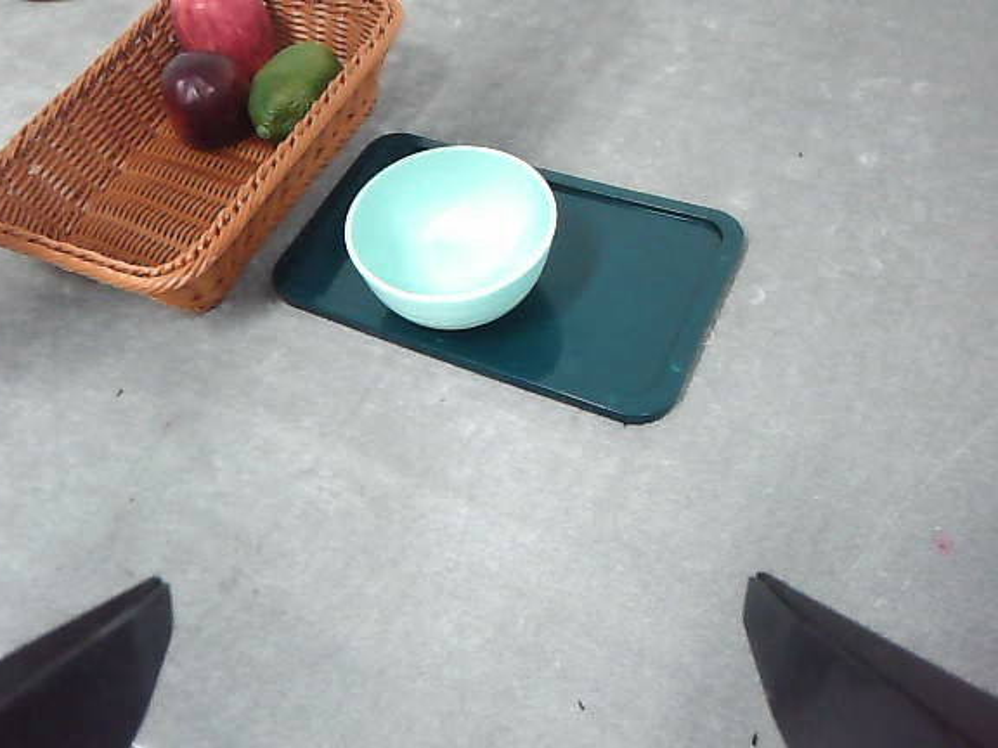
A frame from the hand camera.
Prompt: Which way should the camera pan to push the red apple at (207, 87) out of the frame as quickly as possible: left or right?
Response: right

Prompt: Suppose you set the red apple and the teal bowl at (449, 232) one over the other. Which one could fully conceal the other beneath it, the red apple or the teal bowl at (449, 232)?
Response: the teal bowl

